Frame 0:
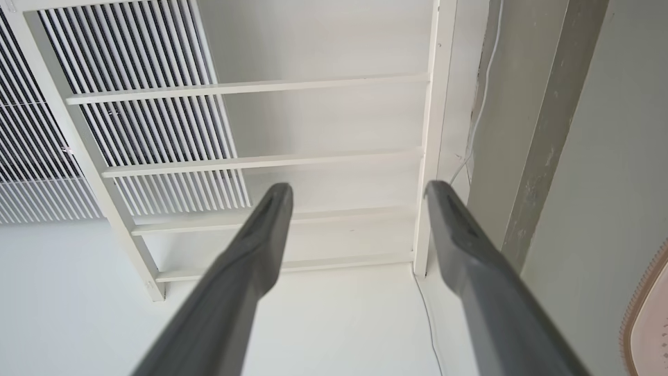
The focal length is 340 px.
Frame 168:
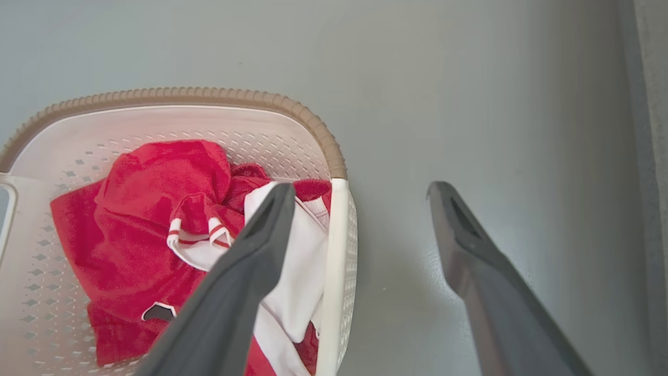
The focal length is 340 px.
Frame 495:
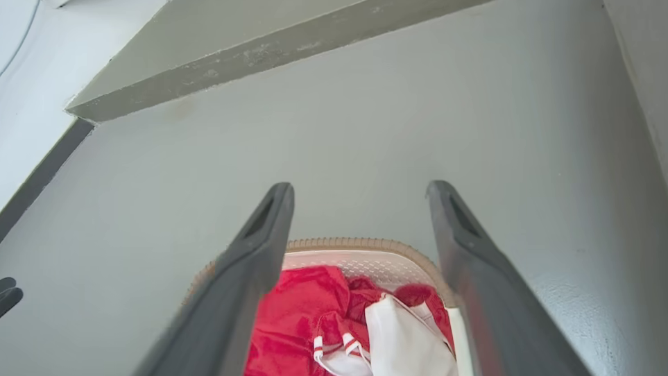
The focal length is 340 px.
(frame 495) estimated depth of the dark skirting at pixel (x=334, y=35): 558 mm
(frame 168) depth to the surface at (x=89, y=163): 284 mm
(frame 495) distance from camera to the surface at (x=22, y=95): 751 mm
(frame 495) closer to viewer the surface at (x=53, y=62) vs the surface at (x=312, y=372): the surface at (x=312, y=372)
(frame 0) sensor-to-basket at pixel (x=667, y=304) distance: 344 mm
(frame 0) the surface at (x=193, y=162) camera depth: 888 mm
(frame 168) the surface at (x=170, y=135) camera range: 271 mm
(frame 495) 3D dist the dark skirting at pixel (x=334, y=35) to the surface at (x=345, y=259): 390 mm
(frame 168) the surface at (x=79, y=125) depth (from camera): 262 mm
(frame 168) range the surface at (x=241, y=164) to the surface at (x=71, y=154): 136 mm
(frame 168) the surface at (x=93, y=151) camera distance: 281 mm
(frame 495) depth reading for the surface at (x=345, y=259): 352 mm
